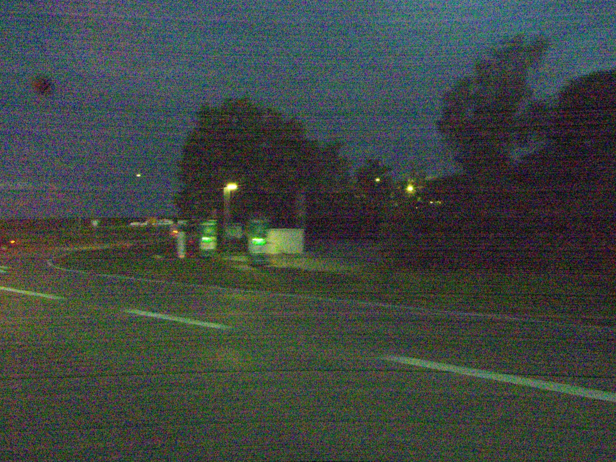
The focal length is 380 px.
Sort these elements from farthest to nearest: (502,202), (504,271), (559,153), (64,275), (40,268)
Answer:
(559,153)
(40,268)
(64,275)
(502,202)
(504,271)

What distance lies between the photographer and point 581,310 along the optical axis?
7997 millimetres

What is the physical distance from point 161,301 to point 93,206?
27973mm

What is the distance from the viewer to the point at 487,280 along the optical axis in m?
10.1

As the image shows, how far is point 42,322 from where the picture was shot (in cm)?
690

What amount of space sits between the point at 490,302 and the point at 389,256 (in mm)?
4872

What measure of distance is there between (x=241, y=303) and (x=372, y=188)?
41.3 m

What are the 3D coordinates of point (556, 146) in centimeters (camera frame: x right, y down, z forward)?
(1542, -502, 2269)

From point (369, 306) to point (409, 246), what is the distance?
5.16 m

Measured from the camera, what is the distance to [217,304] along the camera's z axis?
28.6ft

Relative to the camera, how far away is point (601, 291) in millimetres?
8262

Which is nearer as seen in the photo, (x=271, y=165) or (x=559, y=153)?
(x=559, y=153)

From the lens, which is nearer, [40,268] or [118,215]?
[40,268]

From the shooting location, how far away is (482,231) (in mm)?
11905

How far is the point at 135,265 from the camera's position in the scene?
17.8 meters

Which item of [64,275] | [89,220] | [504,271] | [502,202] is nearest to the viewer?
[504,271]

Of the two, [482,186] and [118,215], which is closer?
[482,186]

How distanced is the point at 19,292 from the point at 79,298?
7.68 ft

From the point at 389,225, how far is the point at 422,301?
5.12 m

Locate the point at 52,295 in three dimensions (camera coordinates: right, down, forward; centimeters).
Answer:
(-656, 161, 1010)

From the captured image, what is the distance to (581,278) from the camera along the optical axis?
8.57 metres

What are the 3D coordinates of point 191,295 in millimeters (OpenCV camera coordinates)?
(-3027, 1625, 10050)

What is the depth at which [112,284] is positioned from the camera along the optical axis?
12396 millimetres
